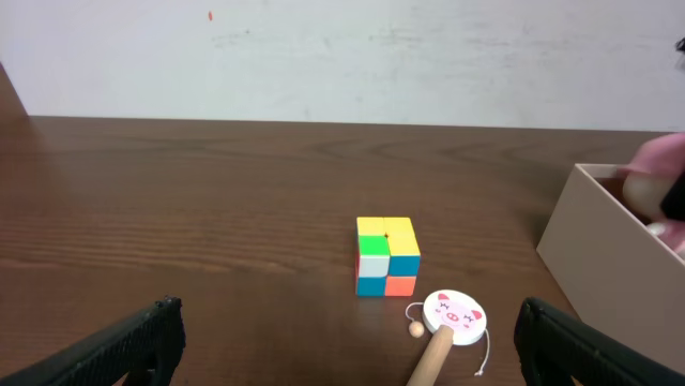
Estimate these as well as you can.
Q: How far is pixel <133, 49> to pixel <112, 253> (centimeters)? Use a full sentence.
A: The actual distance between pixel <133, 49> and pixel <112, 253> is close to 37.6 cm.
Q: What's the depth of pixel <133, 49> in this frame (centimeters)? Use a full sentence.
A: The photo places pixel <133, 49> at a depth of 55.3 cm.
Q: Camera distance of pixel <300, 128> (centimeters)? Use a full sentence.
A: The range from the camera to pixel <300, 128> is 59.6 cm.
